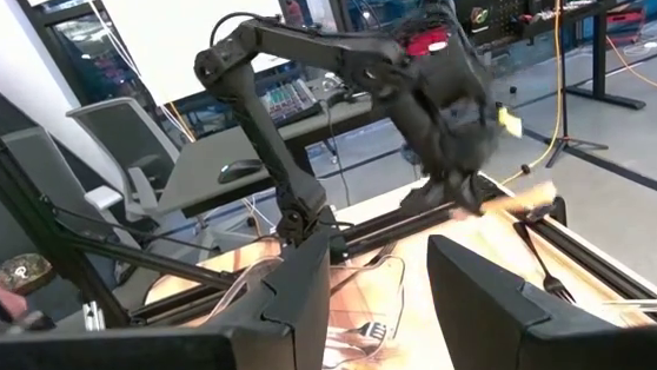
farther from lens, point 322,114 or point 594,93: point 594,93
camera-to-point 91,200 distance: 1675 mm
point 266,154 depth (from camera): 633 mm
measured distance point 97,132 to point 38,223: 1713 mm
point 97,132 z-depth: 2065 mm
